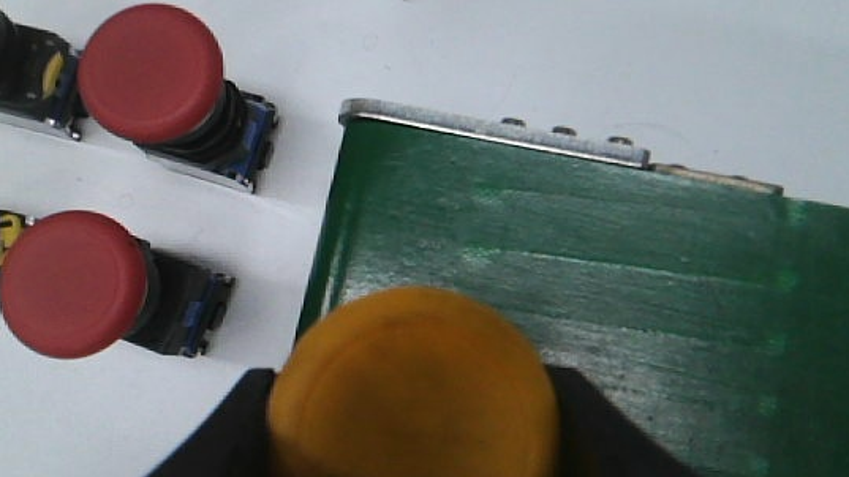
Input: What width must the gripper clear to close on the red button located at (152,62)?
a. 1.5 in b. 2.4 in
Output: a
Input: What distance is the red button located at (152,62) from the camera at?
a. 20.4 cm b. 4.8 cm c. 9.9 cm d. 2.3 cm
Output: a
